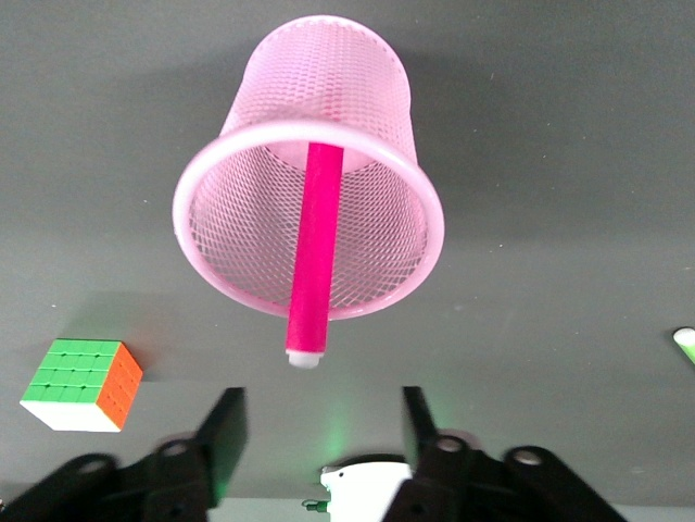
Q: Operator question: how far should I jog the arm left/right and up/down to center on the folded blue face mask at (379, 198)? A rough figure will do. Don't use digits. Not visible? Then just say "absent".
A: absent
Q: Does the photo show a pink cup? (Y/N)
A: Y
Q: Where in the image can you see a pink marker? Not visible? Then just say "absent".
A: (315, 245)
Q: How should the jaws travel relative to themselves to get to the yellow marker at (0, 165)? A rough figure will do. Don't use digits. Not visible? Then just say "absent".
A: absent
